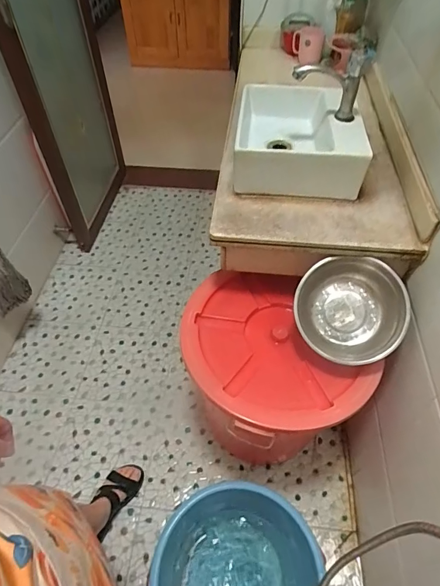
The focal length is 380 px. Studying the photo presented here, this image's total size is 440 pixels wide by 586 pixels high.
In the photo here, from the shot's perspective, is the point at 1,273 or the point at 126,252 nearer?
the point at 1,273

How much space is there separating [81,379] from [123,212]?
90.2 centimetres

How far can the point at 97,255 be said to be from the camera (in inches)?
66.05

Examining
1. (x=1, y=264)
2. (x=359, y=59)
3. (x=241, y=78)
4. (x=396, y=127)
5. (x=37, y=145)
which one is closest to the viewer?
(x=359, y=59)

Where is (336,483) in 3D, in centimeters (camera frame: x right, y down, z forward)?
(34.7, 56.9, 112.6)

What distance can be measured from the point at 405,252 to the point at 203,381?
502 mm

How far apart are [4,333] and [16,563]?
1.159 m

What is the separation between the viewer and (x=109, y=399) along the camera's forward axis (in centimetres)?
128.2

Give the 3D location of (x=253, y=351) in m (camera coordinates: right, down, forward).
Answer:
(0.077, 0.135, 0.876)

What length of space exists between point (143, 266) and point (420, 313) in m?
1.141

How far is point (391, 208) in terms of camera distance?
85.6 centimetres

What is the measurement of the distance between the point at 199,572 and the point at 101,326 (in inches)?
34.89

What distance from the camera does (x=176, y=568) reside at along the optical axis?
89.1 centimetres

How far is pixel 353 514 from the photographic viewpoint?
1.085 m

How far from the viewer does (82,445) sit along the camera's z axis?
46.57 inches

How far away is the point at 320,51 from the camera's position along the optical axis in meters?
1.387

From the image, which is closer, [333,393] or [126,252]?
[333,393]

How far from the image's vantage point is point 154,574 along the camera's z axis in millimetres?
761

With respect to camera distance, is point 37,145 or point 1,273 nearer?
point 1,273

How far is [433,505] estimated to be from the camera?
691mm

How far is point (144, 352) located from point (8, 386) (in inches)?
18.57

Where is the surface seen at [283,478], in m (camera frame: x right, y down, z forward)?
(0.191, 0.558, 1.133)

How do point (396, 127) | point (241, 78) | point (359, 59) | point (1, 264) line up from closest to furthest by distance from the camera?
point (359, 59)
point (396, 127)
point (1, 264)
point (241, 78)
